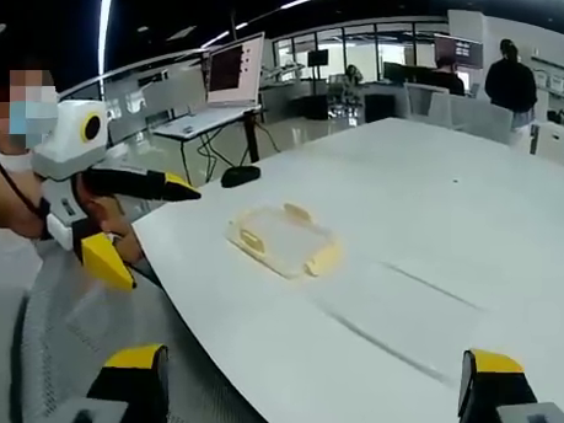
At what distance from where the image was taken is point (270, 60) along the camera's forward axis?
18.396ft

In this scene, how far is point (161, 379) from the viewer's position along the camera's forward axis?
0.078 metres

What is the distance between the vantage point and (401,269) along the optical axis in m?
0.309

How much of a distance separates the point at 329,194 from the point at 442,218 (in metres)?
0.225

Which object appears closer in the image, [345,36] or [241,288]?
[241,288]

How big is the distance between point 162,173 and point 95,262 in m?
0.153

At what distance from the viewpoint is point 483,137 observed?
89.9 centimetres

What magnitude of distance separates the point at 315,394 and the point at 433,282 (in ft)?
0.659

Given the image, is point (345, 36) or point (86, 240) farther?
point (345, 36)

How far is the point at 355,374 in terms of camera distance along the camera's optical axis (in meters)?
0.202

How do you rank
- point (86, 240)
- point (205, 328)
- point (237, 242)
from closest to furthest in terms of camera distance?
1. point (86, 240)
2. point (205, 328)
3. point (237, 242)

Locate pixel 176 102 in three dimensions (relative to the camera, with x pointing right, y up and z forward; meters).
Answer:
(-2.406, 2.437, 5.115)

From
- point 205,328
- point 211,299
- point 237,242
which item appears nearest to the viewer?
point 205,328

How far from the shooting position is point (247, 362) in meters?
0.232

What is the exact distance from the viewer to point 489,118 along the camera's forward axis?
0.858 metres

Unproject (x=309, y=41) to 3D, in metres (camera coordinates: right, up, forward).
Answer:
(0.544, 4.210, 5.369)

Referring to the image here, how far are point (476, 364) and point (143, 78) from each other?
6429 mm

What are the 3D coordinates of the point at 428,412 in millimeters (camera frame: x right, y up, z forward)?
(123, -176, 148)

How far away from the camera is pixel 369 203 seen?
0.466 metres

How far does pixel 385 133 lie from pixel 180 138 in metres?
0.708

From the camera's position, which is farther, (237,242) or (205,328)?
(237,242)

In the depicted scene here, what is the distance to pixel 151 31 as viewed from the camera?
12.571 ft
